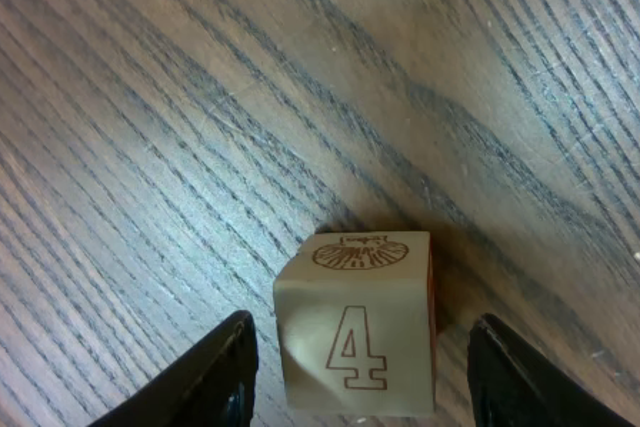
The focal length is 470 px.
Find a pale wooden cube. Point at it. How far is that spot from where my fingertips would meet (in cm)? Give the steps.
Where the fingertips would meet: at (359, 338), depth ≈ 9.5 cm
Pale wooden cube: at (353, 292), depth ≈ 8.7 cm
Ahead = object depth - fingertip depth = 8.7 - 9.5 = -0.8 cm
Right of the fingertips ≈ -0.1 cm
Down from the fingertips ≈ -1.2 cm
Distance = √(ahead² + right² + down²) = √((-0.8)² + (-0.1)² + (-1.2)²) = 1.4 cm
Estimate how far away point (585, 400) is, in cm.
6.0
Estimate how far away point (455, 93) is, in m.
0.11
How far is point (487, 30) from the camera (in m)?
0.10
